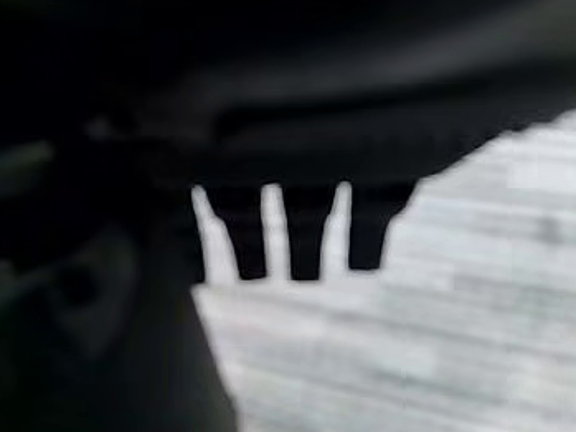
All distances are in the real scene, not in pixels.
From the point at <263, 307> to the point at <466, 101> it is 23.4 inches.
Depth comparison of the point at <78, 404> and the point at <512, 279>: the farther is the point at <512, 279>.
Straight-line distance, the point at <520, 304> to the point at <512, 279>: 1.2 inches.
The point at <187, 144> sits 2.6 inches from the camera.
The segment joining the point at <106, 376> and the point at <187, 144> has a length of 1.6 inches.
Measured from the camera, the point at <466, 101> is 2.4 inches away.
